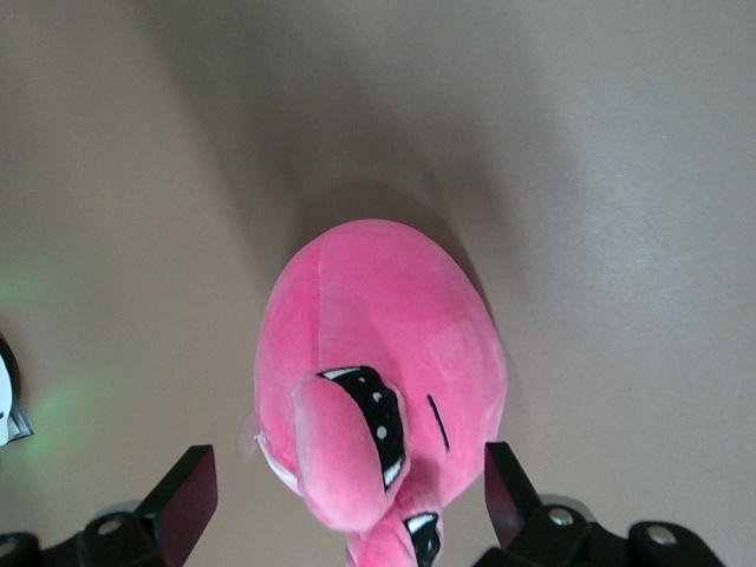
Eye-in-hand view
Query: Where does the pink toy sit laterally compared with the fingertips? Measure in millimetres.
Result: right 12
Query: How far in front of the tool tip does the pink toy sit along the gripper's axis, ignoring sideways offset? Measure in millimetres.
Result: 37
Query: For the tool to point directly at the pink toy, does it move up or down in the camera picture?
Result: up
